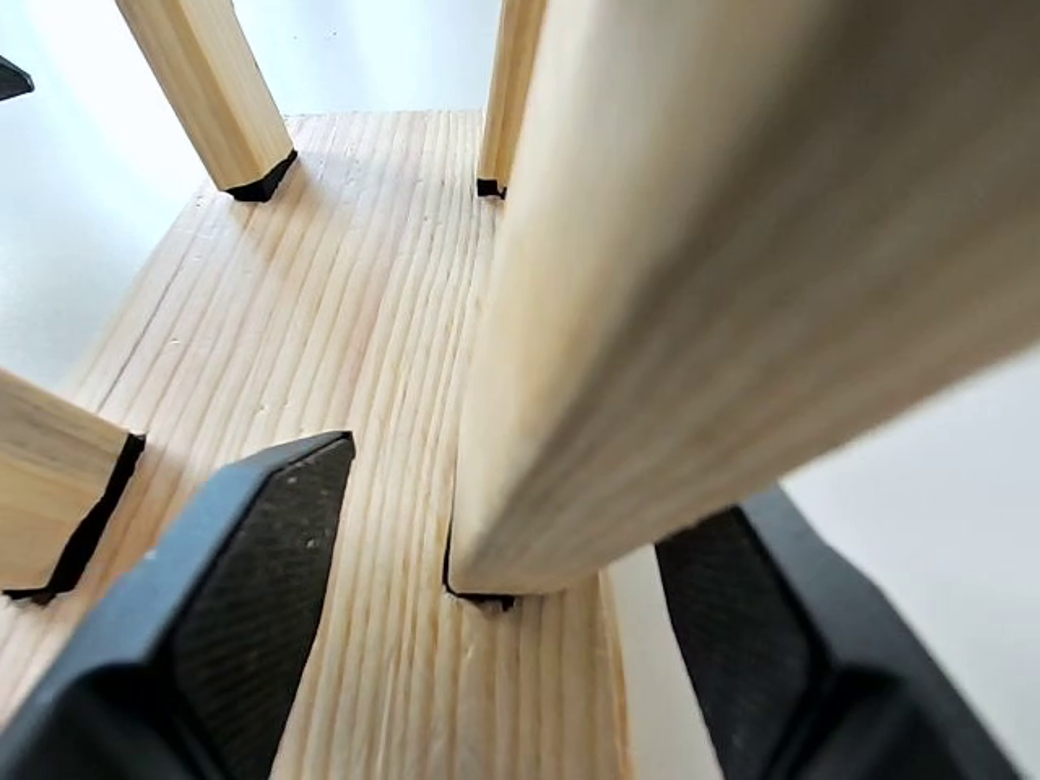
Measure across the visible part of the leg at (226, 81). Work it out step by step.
Real span ≈ 3.2 cm
Edges: (174, 109), (256, 66)
Apparent span = √((256 - 174)² + (109 - 66)²) = 93 px
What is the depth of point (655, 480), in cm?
5.2
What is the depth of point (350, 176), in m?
0.199
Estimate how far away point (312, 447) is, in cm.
8.5
